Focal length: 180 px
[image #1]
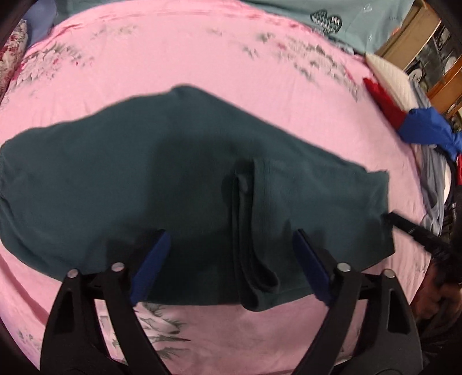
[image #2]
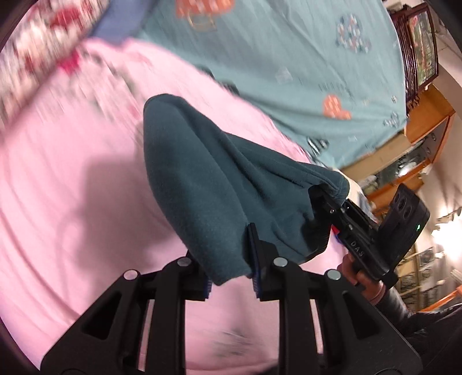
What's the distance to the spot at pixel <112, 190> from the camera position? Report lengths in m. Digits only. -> 0.205
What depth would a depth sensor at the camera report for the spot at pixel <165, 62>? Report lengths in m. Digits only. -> 0.342
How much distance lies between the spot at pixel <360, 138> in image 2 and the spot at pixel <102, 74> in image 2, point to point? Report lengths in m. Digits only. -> 1.086
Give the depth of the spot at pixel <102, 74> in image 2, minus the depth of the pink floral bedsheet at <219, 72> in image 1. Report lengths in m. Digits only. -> 0.033
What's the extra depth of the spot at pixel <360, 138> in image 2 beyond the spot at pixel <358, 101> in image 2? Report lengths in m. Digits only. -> 0.218
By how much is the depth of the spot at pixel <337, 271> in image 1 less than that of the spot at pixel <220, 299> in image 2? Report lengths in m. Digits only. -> 0.172
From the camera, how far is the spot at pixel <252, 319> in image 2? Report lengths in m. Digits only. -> 0.250
